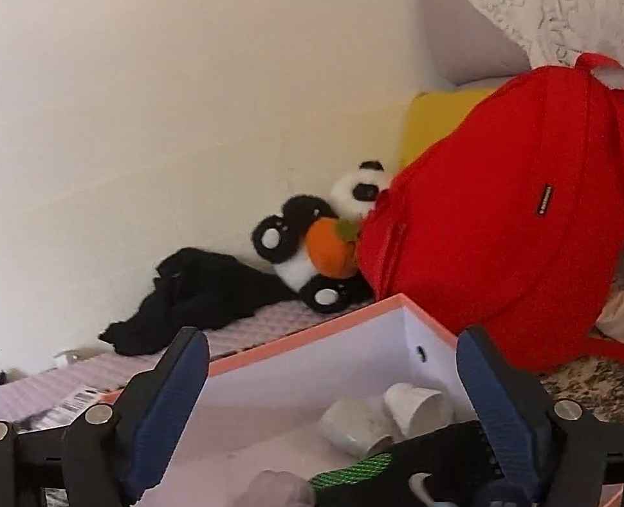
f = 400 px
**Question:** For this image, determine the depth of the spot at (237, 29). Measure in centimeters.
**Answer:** 67.8

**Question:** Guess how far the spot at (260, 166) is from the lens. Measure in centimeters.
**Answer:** 77.5

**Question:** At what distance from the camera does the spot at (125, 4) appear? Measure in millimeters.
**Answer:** 596

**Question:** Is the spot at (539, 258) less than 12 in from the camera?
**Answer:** nope

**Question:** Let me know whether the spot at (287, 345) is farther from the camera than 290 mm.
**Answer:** yep

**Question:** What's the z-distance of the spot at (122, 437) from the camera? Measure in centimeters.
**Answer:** 7.1

